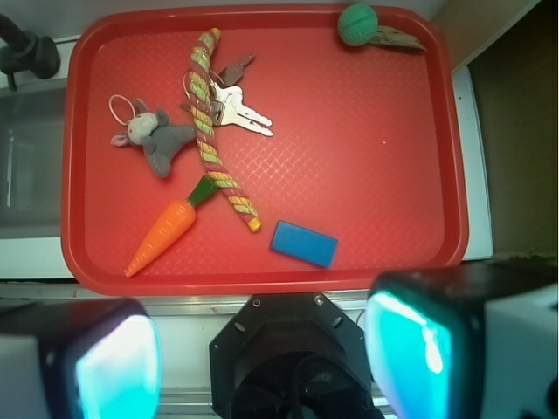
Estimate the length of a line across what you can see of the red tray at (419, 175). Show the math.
Physical span ≈ 41.9 cm
Edges: (64, 154), (460, 144)
Apparent span = √((460 − 64)² + (154 − 144)²) = 396 px
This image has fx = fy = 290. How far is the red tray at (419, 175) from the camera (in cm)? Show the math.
Depth = focal length × physical span ÷ apparent span = 290 × 41.9 ÷ 396 = 30.7 cm
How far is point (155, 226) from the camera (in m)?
0.274
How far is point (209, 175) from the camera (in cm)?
28.6
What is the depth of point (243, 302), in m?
0.287
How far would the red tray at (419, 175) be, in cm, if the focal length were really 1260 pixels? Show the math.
Depth = focal length × physical span ÷ apparent span = 1260 × 41.9 ÷ 396 = 133.3 cm
